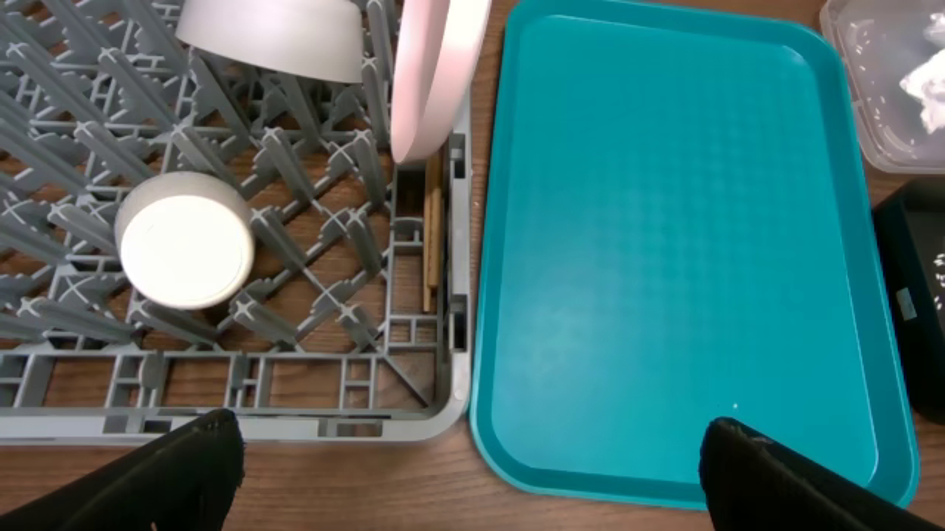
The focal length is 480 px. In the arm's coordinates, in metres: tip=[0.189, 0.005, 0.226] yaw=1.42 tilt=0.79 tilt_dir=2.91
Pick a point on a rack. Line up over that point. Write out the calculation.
Rack: pixel (296, 422)
Going straight down, the gripper lands at: (448, 434)
Offset right in the image: about -0.069 m
Offset up in the image: about 0.005 m
Image right, in the arm's axes = (cos(yaw), sin(yaw)) = (cos(1.42), sin(1.42)) = (0.150, 0.989)
Image up, in the arm's axes = (-sin(yaw), cos(yaw)) = (-0.989, 0.150)
Move = offset right * image right + offset up * image up = -0.069 * (0.150, 0.989) + 0.005 * (-0.989, 0.150) = (-0.015, -0.067) m
Goal = tip + move = (0.189, 0.005) + (-0.015, -0.067) = (0.174, -0.062) m
Length of the move = sqrt((-0.015)^2 + (-0.067)^2) = 0.069 m
Already lined up (within 0.02 m)? 0.069 >= 0.02, so no
